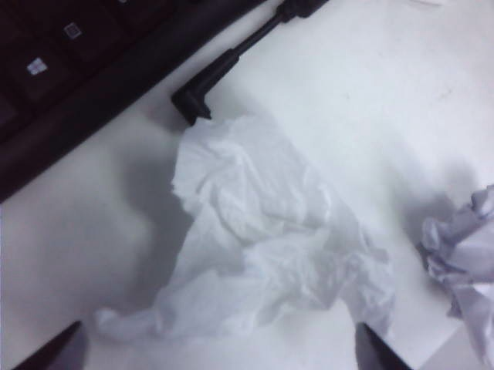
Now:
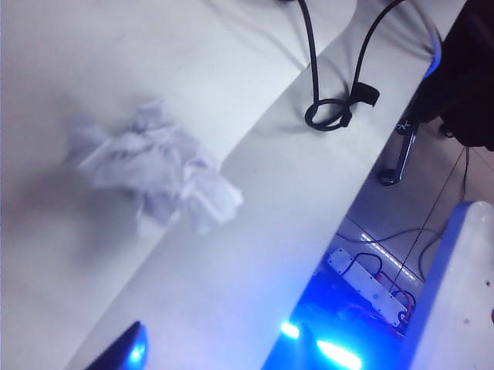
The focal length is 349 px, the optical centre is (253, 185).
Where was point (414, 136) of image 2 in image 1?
out of view
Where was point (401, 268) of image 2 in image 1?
out of view
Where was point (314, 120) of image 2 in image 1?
out of view
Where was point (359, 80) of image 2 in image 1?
out of view
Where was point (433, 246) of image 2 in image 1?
out of view
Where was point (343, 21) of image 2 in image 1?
out of view
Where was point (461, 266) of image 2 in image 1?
out of view
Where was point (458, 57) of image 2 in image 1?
out of view
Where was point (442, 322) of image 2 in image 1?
out of view
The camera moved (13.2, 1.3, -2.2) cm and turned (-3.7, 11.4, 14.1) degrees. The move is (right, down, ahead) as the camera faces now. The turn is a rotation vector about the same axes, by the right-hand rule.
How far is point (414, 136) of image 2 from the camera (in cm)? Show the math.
In image 1: out of view, so can't triangulate
Depth by eye ≈ 107.2 cm
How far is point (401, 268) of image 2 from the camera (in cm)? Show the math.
In image 1: out of view, so can't triangulate
Depth by eye ≈ 119.1 cm
